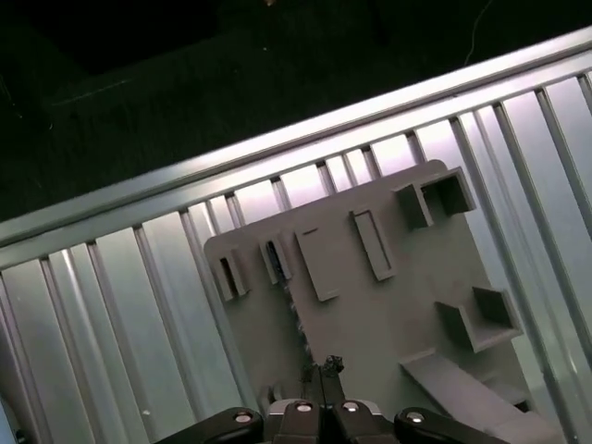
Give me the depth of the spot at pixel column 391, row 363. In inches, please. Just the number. 11.4
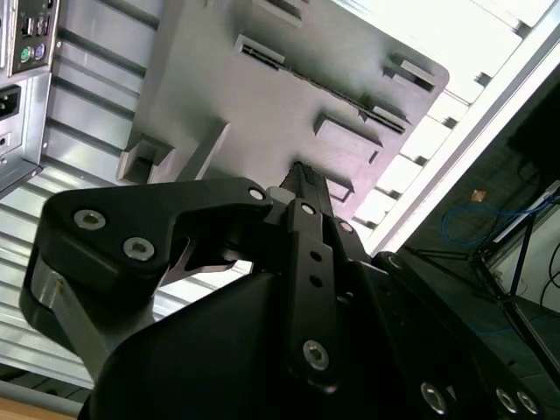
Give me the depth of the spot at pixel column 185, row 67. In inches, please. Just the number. 10.7
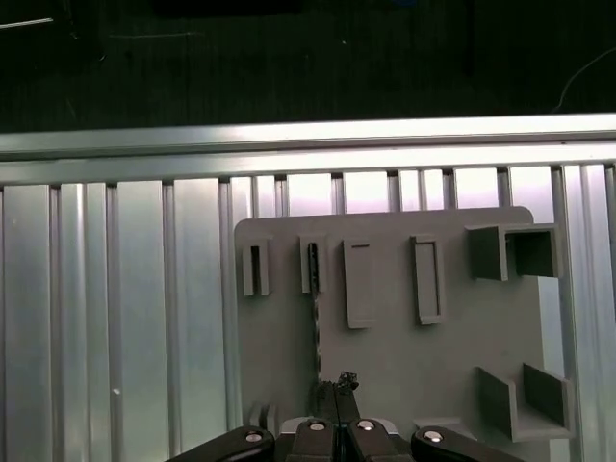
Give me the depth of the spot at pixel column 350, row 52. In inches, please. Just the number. 43.0
